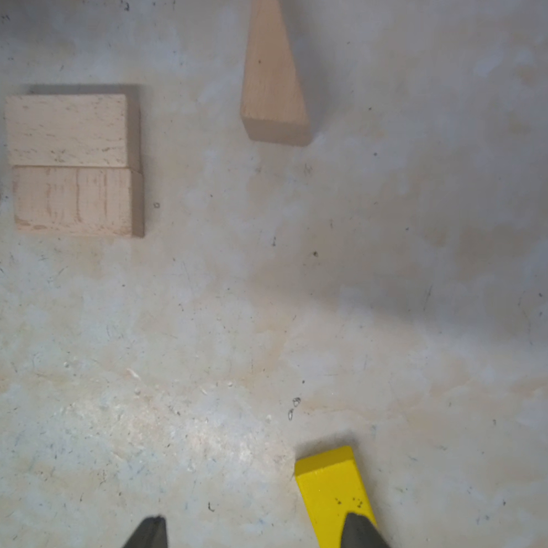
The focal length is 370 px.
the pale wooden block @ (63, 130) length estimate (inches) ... 2.4
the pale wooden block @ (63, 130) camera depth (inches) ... 6.6
